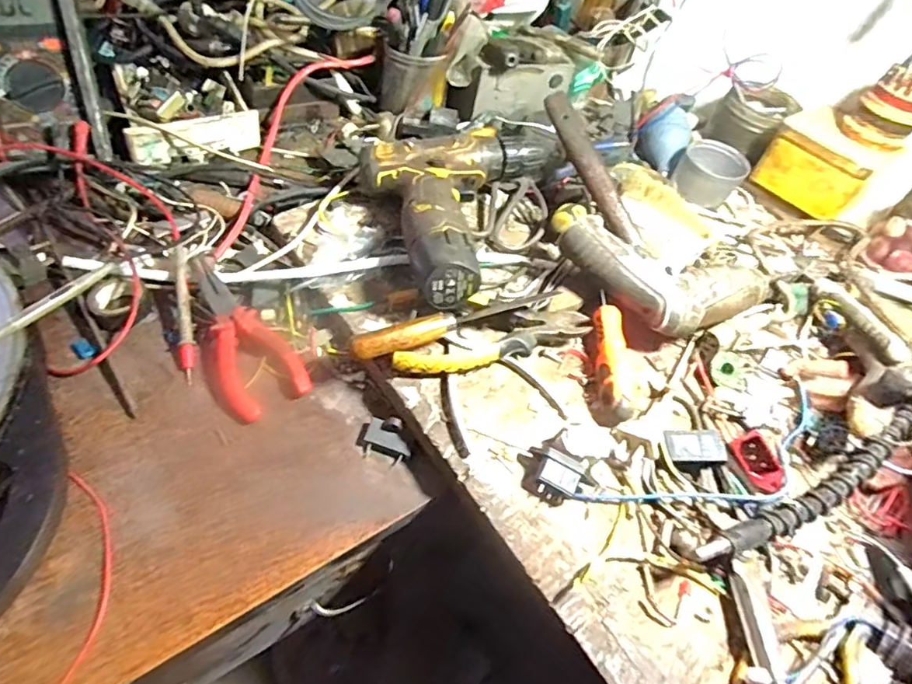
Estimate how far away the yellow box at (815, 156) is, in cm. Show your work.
Edge pixels: (776, 133), (863, 192)
Real size parallel to the image plane ≈ 11.2 cm
Apparent size = √((863 − 776)² + (192 − 133)²) = 105 px
Focal length ≈ 540 px
Depth = focal length × real size / apparent size = 540 × 11.2 / 105 = 57.6 cm
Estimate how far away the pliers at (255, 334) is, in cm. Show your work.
Edge pixels: (193, 260), (312, 389)
Real size parallel to the image plane ≈ 14.3 cm
Apparent size = √((312 − 193)² + (389 − 260)²) = 176 px
Depth = focal length × real size / apparent size = 540 × 14.3 / 176 = 43.9 cm
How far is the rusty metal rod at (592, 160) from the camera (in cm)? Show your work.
Edge pixels: (552, 94), (626, 243)
Real size parallel to the image plane ≈ 15.7 cm
Apparent size = √((626 − 552)² + (243 − 94)²) = 166 px
Depth = focal length × real size / apparent size = 540 × 15.7 / 166 = 51.1 cm
